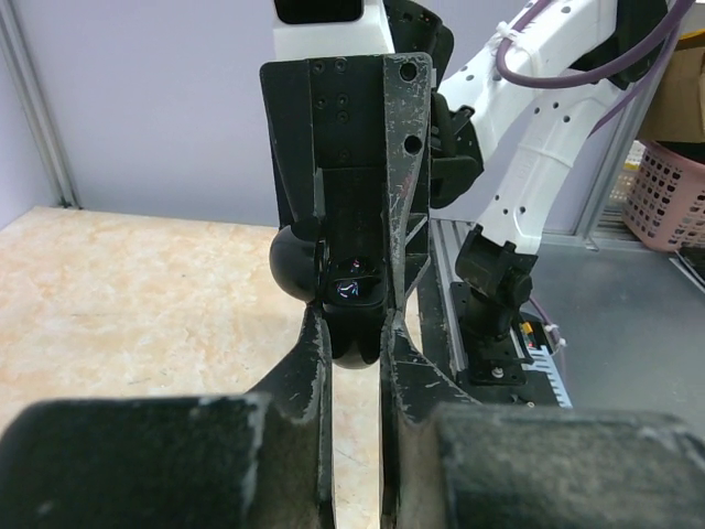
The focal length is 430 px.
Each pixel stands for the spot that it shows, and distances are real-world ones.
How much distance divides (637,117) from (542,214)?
0.396 meters

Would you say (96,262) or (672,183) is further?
(672,183)

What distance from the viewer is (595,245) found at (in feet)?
2.666

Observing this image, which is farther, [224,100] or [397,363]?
[224,100]

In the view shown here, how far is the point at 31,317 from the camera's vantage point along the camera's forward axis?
55.5 cm

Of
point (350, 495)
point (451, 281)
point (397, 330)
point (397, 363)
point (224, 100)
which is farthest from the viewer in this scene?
point (224, 100)

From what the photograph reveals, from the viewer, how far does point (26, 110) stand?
74.5 centimetres

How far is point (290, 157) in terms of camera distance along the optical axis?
0.597ft

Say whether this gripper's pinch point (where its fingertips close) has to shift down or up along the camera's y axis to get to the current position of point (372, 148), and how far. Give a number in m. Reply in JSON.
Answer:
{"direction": "up", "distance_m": 0.070}

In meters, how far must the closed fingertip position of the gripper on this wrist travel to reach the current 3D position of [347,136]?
0.083

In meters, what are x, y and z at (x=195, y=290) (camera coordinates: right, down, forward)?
(-0.237, 0.037, 0.627)

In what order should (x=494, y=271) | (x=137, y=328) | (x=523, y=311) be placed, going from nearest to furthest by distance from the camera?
(x=494, y=271), (x=137, y=328), (x=523, y=311)

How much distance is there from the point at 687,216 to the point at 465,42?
1.619ft

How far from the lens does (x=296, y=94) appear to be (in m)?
0.183

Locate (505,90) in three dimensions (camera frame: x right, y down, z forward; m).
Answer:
(0.117, -0.139, 0.342)

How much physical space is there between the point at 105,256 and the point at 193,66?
34.4 centimetres

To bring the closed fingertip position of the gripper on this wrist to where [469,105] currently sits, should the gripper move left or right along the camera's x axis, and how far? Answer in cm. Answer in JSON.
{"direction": "right", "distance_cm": 8.6}

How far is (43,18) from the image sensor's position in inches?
27.03

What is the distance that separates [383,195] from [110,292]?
564 mm

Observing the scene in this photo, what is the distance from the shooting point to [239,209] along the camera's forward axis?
2.817ft

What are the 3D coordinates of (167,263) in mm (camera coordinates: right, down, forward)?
(-300, -2, 677)

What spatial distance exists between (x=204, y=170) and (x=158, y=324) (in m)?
0.363

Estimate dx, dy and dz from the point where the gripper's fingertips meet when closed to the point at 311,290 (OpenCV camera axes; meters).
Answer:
(-0.017, -0.010, 0.000)

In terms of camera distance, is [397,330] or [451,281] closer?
[397,330]

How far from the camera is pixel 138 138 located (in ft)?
2.588

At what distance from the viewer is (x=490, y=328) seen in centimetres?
55.7

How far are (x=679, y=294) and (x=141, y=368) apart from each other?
807 mm
